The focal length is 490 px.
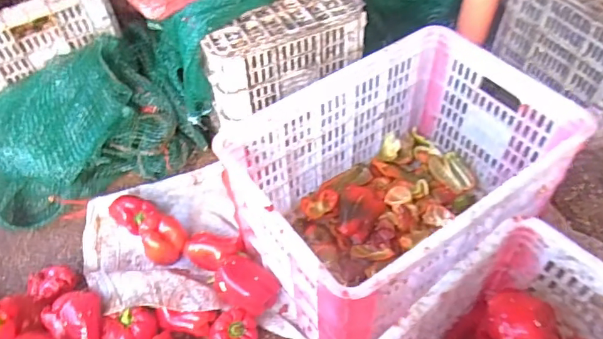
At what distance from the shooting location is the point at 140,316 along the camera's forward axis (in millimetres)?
817

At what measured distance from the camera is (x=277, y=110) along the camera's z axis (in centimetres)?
83.2

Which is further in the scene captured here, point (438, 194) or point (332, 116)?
point (438, 194)

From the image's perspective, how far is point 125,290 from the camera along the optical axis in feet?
2.744

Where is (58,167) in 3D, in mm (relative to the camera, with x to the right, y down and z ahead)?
(-492, -4, 983)

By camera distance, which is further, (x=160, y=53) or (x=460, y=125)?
(x=160, y=53)

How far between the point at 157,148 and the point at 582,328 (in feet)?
2.801

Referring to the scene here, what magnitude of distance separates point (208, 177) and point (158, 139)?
0.140 m

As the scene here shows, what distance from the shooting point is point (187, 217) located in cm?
101.9

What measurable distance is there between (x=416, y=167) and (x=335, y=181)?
179mm

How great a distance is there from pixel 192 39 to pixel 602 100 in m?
0.843

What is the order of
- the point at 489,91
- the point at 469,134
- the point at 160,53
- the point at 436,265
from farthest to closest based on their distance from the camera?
the point at 160,53, the point at 469,134, the point at 489,91, the point at 436,265

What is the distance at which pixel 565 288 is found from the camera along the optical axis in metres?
0.680

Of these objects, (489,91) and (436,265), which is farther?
(489,91)

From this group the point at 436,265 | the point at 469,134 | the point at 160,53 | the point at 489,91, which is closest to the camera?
the point at 436,265

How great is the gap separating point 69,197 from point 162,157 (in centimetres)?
21.0

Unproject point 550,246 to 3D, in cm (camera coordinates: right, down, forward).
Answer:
(32.6, 10.1, 65.8)

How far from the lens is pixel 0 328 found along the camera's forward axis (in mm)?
767

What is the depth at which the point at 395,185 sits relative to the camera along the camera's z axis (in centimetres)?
101.9

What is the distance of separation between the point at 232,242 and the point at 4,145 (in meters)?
0.503

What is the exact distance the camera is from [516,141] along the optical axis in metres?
0.916

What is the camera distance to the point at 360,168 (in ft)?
3.503

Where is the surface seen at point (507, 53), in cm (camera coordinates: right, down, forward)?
(48.9, -27.6, 119.9)
